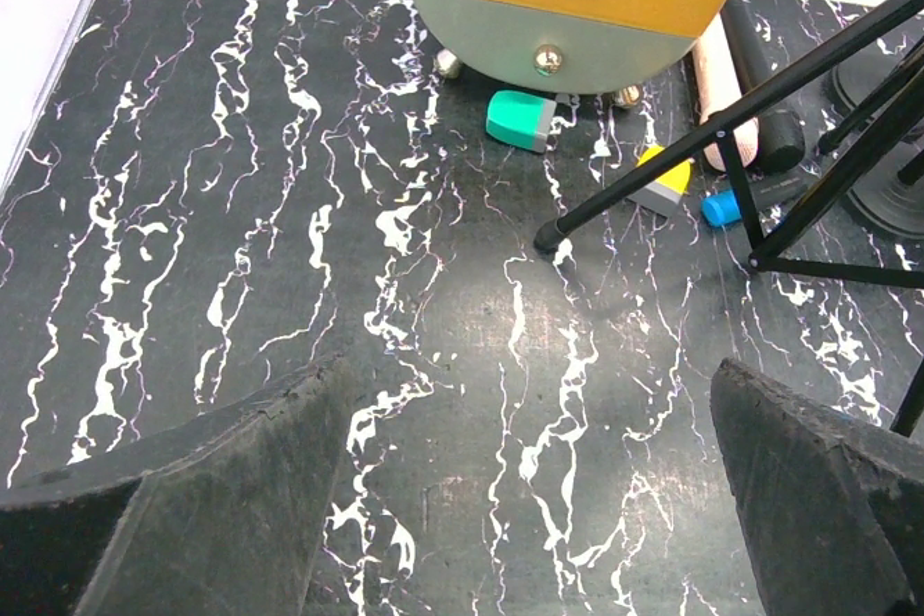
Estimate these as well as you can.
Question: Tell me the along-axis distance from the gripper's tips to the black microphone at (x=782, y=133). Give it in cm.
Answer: about 34.4cm

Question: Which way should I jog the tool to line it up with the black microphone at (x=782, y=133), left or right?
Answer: right

